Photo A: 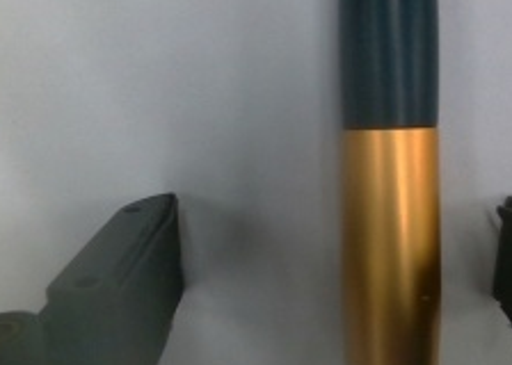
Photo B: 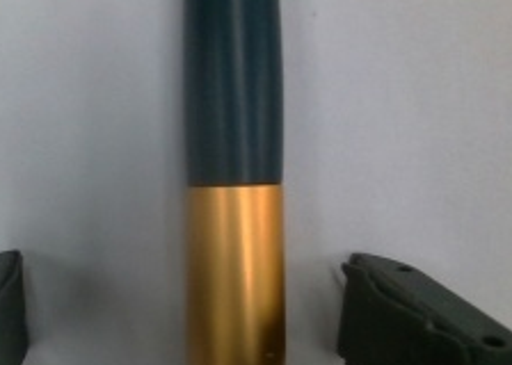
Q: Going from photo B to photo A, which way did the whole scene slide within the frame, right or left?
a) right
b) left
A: a
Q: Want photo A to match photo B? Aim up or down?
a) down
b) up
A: b
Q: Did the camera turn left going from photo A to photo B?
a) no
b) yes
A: a
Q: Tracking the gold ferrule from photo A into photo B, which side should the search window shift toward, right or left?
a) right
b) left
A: b
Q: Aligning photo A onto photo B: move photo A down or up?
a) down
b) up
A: a
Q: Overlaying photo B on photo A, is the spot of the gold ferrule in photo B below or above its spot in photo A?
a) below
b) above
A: a
